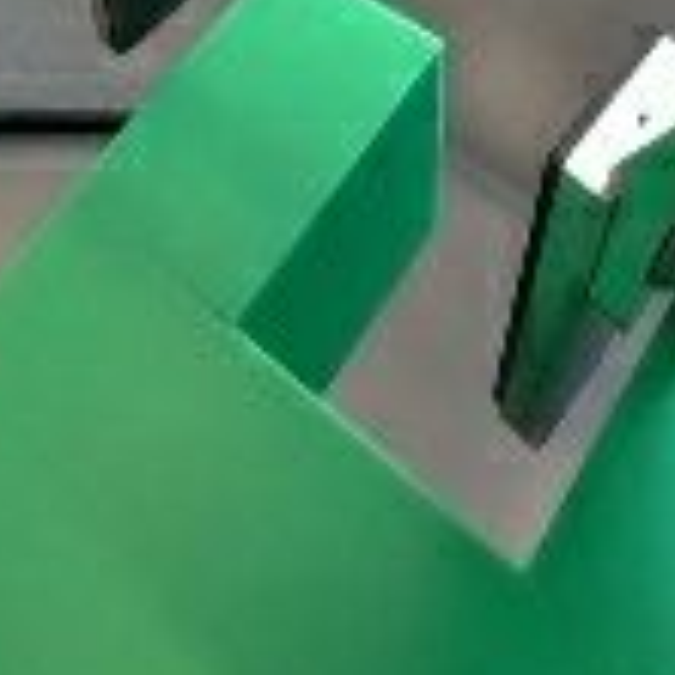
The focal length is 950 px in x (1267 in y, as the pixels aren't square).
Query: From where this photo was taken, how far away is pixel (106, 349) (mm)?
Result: About 115 millimeters
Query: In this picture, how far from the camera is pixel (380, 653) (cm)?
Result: About 9.6 centimeters
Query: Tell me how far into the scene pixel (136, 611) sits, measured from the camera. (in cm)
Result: About 9.9 centimeters
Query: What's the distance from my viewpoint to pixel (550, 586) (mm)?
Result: About 99 millimeters
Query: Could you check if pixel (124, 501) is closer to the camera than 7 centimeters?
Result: No
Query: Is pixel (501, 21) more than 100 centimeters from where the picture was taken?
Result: No
